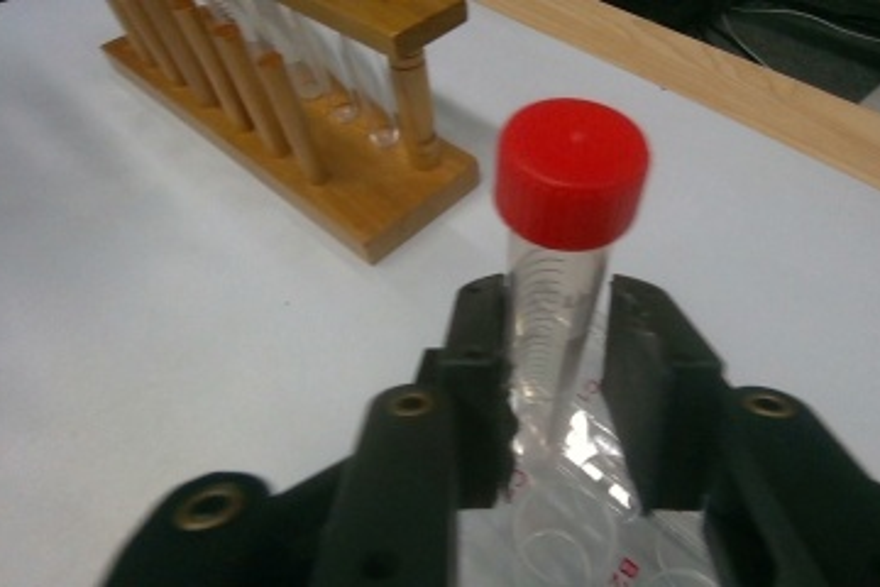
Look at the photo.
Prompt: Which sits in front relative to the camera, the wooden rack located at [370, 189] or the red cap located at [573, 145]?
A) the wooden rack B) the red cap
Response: B

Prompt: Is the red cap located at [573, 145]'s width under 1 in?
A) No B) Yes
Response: B

